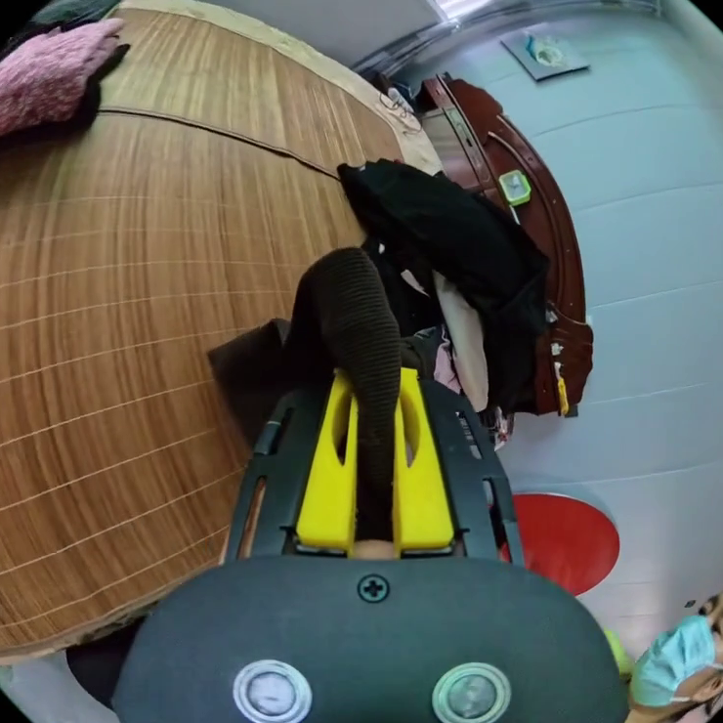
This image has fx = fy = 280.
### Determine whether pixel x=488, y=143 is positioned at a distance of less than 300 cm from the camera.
yes

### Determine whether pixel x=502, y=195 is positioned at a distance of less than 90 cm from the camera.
no

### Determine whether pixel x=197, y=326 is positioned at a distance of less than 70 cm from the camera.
yes

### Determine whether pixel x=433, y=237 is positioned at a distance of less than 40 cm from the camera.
no

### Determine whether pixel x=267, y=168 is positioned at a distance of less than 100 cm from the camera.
yes

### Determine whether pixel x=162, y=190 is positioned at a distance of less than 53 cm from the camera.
yes

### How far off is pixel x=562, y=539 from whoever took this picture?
roughly 117.5 cm

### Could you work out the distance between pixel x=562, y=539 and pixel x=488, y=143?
roughly 242.1 cm

